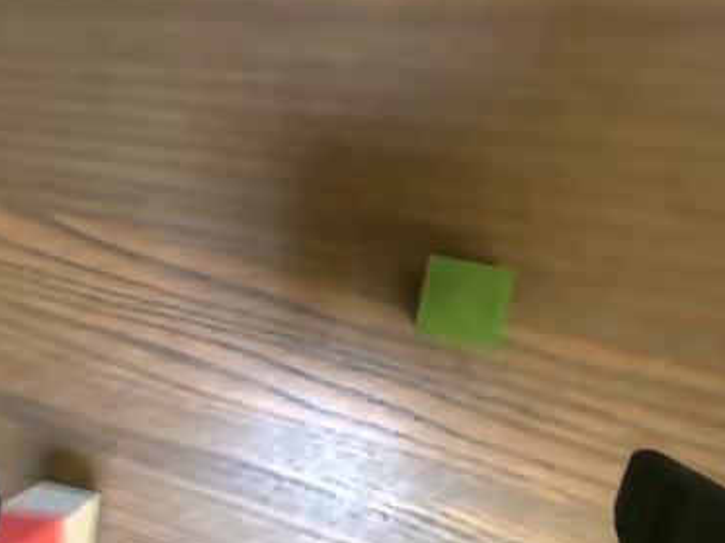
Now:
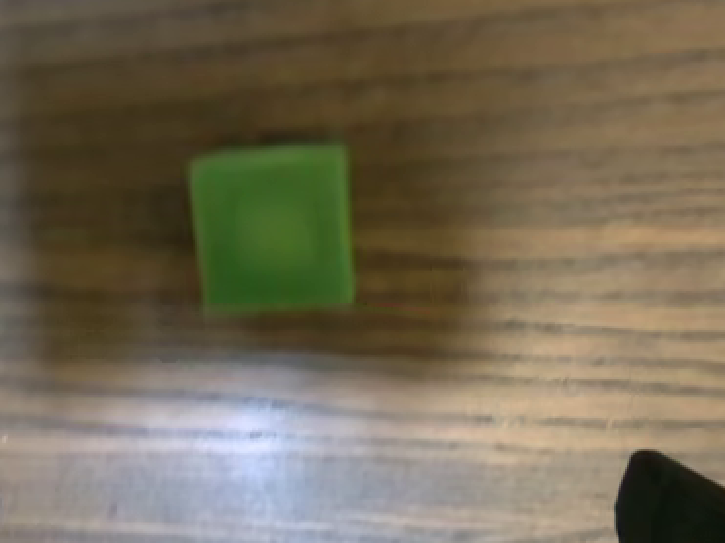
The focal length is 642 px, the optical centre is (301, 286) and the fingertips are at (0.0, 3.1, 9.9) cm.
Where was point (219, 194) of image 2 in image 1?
[442, 273]
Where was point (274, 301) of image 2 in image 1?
[452, 341]
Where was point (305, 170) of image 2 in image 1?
[490, 275]
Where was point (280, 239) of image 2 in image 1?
[466, 307]
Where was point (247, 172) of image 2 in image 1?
[458, 267]
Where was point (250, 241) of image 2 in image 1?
[450, 304]
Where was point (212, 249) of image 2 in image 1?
[429, 301]
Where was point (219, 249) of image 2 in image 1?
[431, 304]
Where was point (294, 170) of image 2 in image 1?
[483, 273]
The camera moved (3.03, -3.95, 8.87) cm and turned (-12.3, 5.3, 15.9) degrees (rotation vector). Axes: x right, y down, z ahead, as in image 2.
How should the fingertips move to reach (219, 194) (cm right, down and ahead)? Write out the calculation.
Match in image 1: (442, 273)
Lens distortion: small
Corrected for the turn = (442, 273) rotated by (12.3, -5.3, -15.9) degrees = (357, 104)
Shift in x = 357 - 219 = 138 px
Pixels from centre = 357 - 301 = 56 px
Depth = (focal length * move right - pixels from centre * move ahead) / shift = (642 * 3.03 - 56 * 8.87) / 138 = (1945.26 - 496.72) / 138 = 1448.54 / 138 = 10.5 cm
Right of the camera = (x - centre x) * depth / focal length = (219 - 301) * 10.5 / 642 = -1.3 cm
Down from the camera = (y - centre y) * depth / focal length = (194 - 286) * 10.5 / 642 = -1.5 cm
Offset = (right, down, depth) - fingertips = (-1.3, -1.5, 10.5) - (0.0, 3.1, 9.9) = (-1.3, -4.6, 0.6) cm
Between the fingers? no
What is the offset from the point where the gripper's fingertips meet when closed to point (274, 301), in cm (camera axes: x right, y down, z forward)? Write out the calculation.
Match in image 1: (452, 341)
Lens distortion: small
Corrected for the turn = (452, 341) rotated by (12.3, -5.3, -15.9) degrees = (382, 169)
Shift in y = 169 - 301 = -132 px
Pixels from centre = 169 - 286 = -117 px
Depth = (focal length * move down - pixels from centre * move ahead) / shift = (642 * (-3.95) - (-117) * 8.87) / (-132) = (-2535.9 - (-1037.79)) / (-132) = -1498.11 / (-132) = 11.3 cm
Right of the camera = (x - centre x) * depth / focal length = (274 - 301) * 11.3 / 642 = -0.5 cm
Down from the camera = (y - centre y) * depth / focal length = (301 - 286) * 11.3 / 642 = 0.3 cm
Offset = (right, down, depth) - fingertips = (-0.5, 0.3, 11.3) - (0.0, 3.1, 9.9) = (-0.5, -2.8, 1.4) cm
Between the fingers? no
